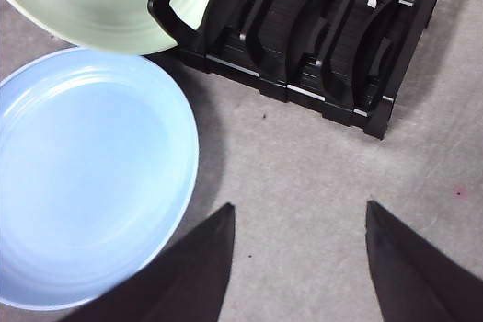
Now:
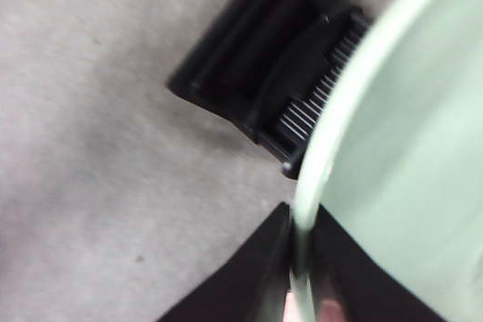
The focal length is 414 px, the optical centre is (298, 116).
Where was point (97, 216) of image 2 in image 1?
out of view
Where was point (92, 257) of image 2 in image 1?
out of view
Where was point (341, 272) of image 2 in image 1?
on the gripper
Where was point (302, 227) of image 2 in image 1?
moved
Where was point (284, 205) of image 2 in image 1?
on the gripper
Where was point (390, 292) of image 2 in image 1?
on the gripper
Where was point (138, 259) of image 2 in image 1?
out of view
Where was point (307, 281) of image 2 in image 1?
moved
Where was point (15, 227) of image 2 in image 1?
out of view
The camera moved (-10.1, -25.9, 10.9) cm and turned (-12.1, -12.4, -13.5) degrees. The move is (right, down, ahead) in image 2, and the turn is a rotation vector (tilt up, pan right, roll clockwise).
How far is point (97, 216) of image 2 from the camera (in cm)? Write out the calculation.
In image 1: out of view, so can't triangulate
Depth by eye ~ 31.9 cm
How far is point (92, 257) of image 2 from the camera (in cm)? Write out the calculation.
In image 1: out of view, so can't triangulate
Depth by eye ~ 31.4 cm
